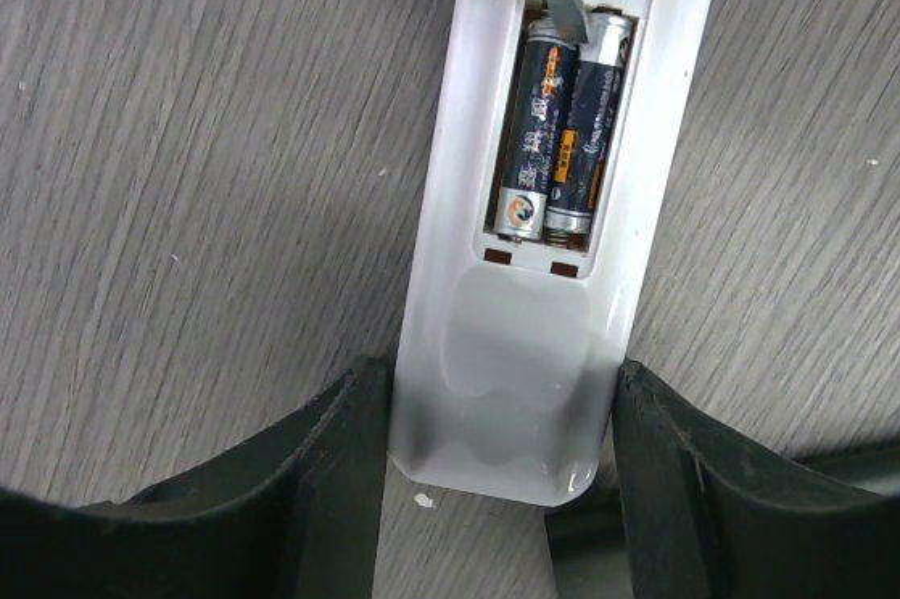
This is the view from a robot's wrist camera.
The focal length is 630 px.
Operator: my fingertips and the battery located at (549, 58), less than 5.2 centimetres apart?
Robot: No.
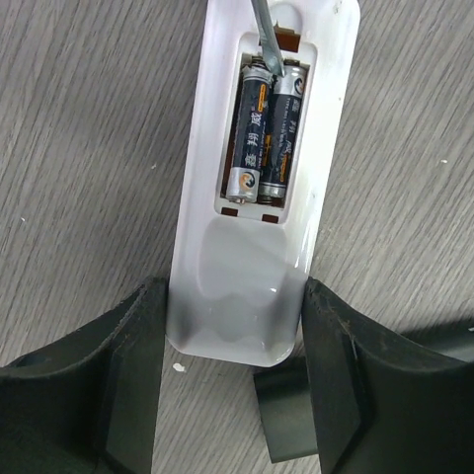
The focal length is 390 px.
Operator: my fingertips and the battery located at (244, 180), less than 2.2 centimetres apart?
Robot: No.
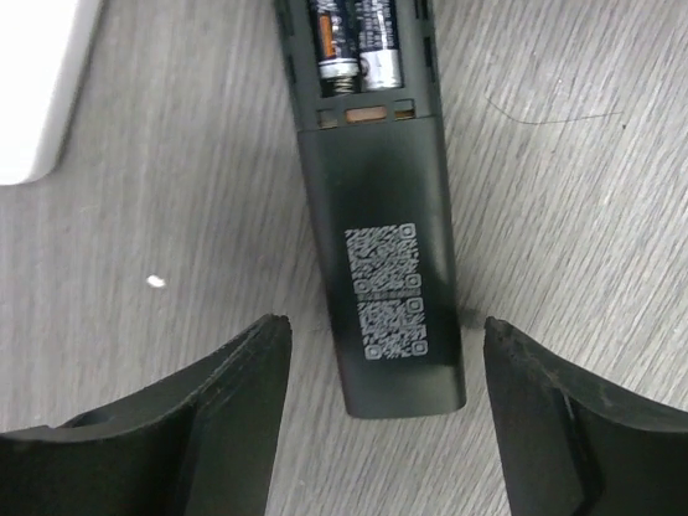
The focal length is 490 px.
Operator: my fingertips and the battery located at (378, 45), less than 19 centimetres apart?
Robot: Yes.
